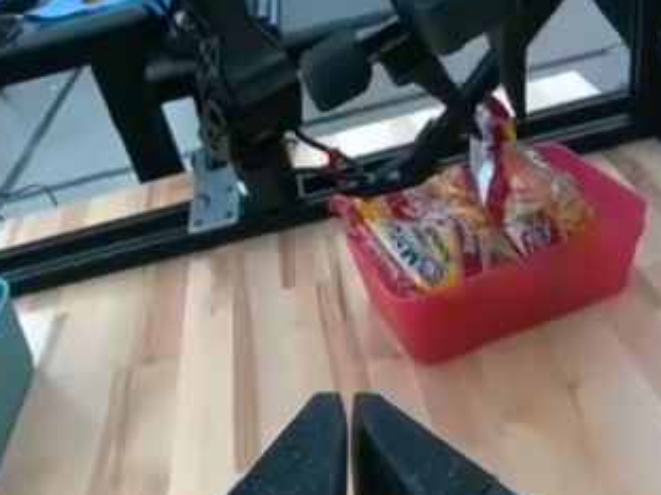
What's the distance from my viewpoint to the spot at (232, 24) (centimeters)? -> The camera is 57.7 cm from the spot at (232, 24).
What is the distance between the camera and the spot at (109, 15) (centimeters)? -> 93.7 cm.
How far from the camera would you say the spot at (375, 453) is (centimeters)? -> About 8.3 cm.
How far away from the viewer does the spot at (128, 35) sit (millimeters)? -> 949 mm or so.
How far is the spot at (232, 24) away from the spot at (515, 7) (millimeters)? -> It's about 284 mm.
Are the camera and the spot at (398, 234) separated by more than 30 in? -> No
